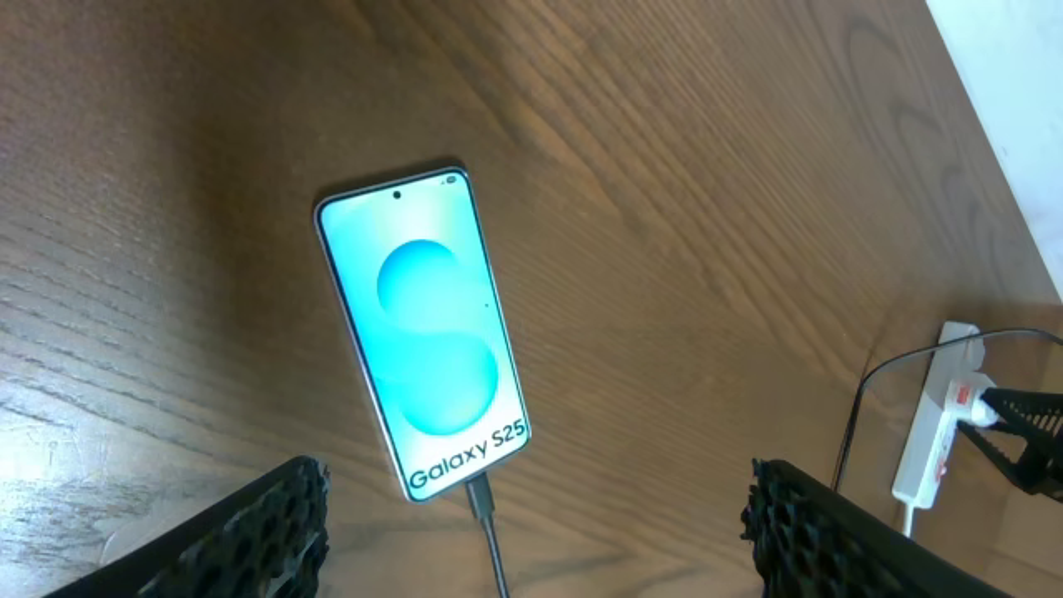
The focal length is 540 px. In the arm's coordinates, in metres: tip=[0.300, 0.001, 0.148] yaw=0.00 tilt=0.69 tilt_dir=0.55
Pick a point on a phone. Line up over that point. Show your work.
Phone: pixel (396, 226)
Where the gripper would land: (313, 343)
Gap right in the image: about 0.033 m
Gap up in the image: about 0.048 m
Image right, in the arm's axes = (cos(yaw), sin(yaw)) = (cos(0.00), sin(0.00)) = (1.000, 0.000)
Image up, in the arm's axes = (-sin(yaw), cos(yaw)) = (0.000, 1.000)
Move = gap right * image right + gap up * image up = 0.033 * (1.000, 0.000) + 0.048 * (0.000, 1.000) = (0.033, 0.048) m
Target = tip + move = (0.300, 0.001) + (0.033, 0.048) = (0.333, 0.049) m
Length of the move = sqrt(0.033^2 + 0.048^2) = 0.058 m
Lined up to begin with (within 0.02 m)? 0.058 >= 0.02, so no
